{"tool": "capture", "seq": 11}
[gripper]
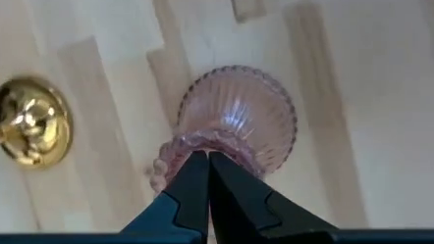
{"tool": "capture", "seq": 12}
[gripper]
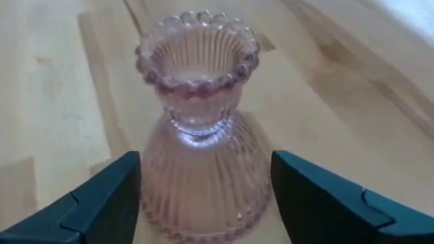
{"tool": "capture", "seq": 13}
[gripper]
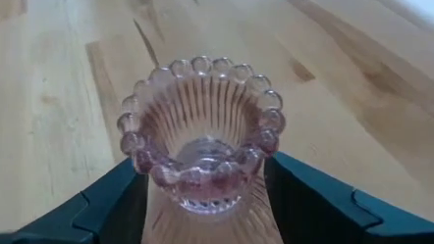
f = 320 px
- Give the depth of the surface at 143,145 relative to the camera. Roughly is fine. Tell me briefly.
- Estimated at 9 cm.
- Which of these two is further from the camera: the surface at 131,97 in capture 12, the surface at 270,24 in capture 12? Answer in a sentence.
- The surface at 270,24 in capture 12, it's more distant.
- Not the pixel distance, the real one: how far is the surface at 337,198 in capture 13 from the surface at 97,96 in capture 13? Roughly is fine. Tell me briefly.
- 17 cm
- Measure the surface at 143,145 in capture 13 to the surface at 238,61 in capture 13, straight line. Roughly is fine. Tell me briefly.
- Estimated: 14 cm.
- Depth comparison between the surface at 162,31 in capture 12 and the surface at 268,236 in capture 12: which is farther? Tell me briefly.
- The surface at 268,236 in capture 12, by depth.
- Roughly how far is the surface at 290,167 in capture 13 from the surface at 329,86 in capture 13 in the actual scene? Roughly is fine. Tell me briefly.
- About 12 cm.
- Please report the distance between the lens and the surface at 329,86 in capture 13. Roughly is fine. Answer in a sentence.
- The surface at 329,86 in capture 13 sits about 20 cm away.
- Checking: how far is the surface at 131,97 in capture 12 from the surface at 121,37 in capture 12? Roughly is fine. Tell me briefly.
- About 7 cm.
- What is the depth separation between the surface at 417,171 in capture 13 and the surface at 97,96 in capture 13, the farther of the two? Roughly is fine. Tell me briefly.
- Looks like 4 cm.
